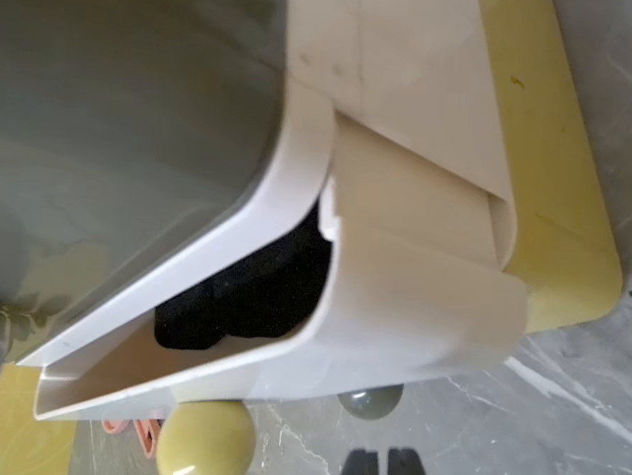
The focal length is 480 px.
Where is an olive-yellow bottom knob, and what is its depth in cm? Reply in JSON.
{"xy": [204, 452], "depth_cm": 13.9}
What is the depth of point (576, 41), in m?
0.209
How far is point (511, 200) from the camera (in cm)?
13.1
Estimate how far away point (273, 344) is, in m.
0.089
